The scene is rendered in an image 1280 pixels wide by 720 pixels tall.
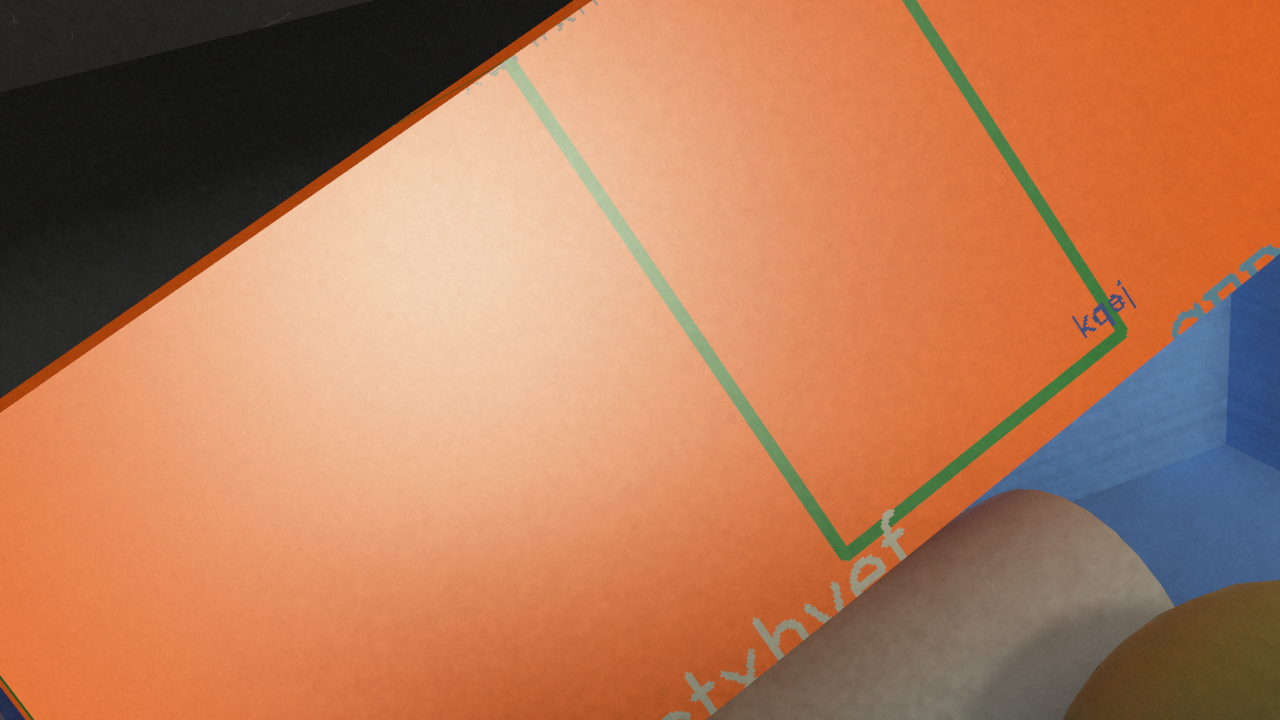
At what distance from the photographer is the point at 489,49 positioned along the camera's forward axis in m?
0.820

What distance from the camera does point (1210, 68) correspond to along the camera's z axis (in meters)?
0.307

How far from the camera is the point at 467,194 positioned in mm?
276

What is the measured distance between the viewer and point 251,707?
268 mm

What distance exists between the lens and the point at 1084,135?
30.2cm

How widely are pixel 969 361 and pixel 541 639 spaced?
0.067 metres

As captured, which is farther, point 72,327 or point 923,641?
point 72,327

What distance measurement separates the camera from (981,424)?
29.6 centimetres

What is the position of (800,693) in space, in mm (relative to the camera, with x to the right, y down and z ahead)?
(22, 46, 313)

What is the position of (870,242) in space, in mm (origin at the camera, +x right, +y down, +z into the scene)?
(30, -15, 292)

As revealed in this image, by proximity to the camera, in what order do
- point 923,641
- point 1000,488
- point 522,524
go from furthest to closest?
1. point 1000,488
2. point 923,641
3. point 522,524

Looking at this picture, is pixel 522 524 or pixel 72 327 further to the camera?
pixel 72 327

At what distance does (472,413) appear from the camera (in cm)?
27.6

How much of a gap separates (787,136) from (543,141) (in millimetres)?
32

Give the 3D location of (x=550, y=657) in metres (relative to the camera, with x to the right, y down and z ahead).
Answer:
(-0.011, 0.036, 0.279)

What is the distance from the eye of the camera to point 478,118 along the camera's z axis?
0.909 feet

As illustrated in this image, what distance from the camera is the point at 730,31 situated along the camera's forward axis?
0.287 metres

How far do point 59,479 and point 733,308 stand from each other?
3.33 inches

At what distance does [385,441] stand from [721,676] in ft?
0.170

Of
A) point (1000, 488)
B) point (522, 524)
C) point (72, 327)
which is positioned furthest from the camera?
point (72, 327)

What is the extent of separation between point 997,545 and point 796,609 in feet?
0.187

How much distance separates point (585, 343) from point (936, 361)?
4.7cm
